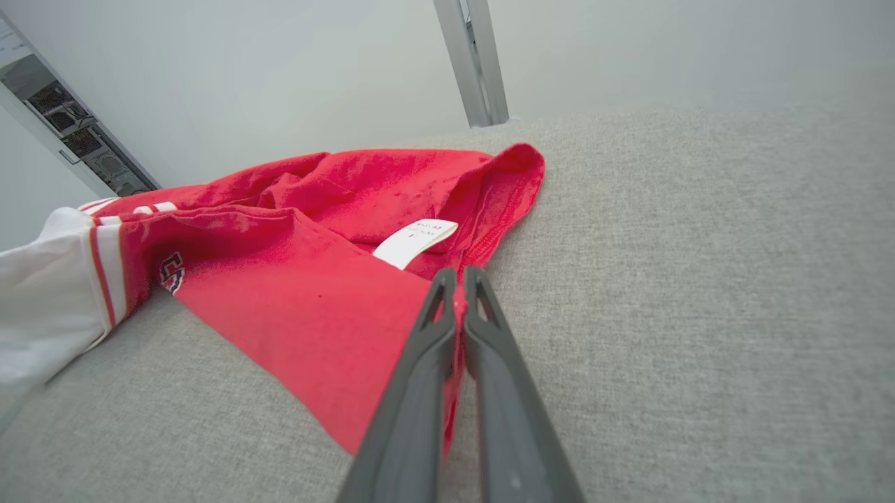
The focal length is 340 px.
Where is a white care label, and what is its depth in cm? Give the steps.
Location: (414, 242)
Endpoints: (385, 261), (442, 219)
Span in pixels = sqrt((442 - 385)^2 + (261 - 219)^2) = 71 px
Physical span: about 3.4 cm
Distance = focal length * physical span / span in pixels = 340 * 3.4 / 71 = 16.3 cm
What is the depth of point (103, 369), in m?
0.222
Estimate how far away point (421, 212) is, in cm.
18.7
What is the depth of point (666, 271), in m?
0.144
